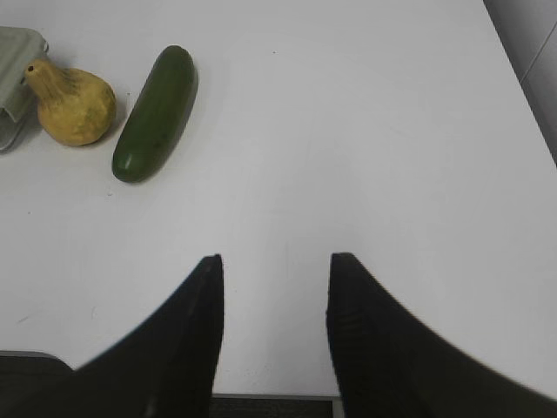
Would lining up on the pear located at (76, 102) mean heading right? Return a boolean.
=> false
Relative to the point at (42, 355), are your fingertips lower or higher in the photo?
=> The fingertips are higher in the photo.
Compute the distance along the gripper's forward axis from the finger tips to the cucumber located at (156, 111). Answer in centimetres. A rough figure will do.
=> About 32 centimetres along the axis.
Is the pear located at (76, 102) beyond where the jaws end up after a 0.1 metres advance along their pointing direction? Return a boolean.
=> true
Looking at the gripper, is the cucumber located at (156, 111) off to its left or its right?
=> Easy: left.
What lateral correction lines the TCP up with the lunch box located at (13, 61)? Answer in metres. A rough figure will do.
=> Just about 0.25 metres left.
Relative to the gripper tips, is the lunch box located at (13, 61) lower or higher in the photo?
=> The lunch box located at (13, 61) is higher in the photo.
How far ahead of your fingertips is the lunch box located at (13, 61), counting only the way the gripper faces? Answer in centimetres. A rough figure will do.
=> Approx. 34 centimetres.
